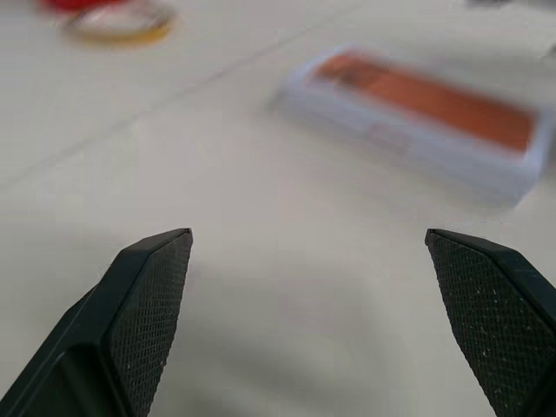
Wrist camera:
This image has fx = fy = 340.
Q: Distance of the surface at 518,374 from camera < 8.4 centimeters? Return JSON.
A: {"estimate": true}
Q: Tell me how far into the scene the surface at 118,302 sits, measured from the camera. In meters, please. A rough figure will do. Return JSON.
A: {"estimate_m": 0.06}
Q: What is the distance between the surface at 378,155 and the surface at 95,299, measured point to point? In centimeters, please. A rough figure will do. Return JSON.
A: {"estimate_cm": 21}
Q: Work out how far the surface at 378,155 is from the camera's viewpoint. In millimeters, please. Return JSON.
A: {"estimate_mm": 240}
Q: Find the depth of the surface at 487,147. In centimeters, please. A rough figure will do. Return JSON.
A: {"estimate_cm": 23}
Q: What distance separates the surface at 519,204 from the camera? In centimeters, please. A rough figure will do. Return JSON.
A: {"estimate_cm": 21}
